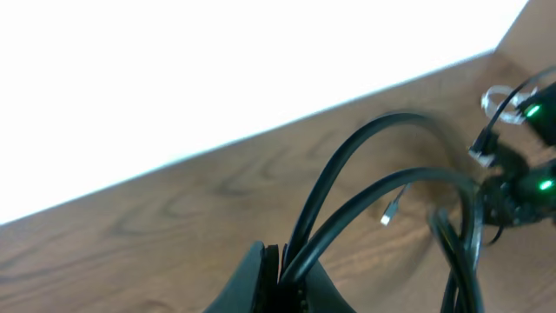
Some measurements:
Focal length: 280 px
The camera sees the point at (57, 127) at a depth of 42.0 cm.
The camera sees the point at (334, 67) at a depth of 59.0 cm.
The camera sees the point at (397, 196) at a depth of 53.6 cm.
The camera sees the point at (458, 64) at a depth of 79.9 cm.
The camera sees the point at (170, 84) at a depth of 44.9 cm.
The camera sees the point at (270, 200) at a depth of 54.3 cm.
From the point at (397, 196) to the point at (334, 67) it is 29.0 cm.
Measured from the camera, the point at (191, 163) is 58.9 cm away.
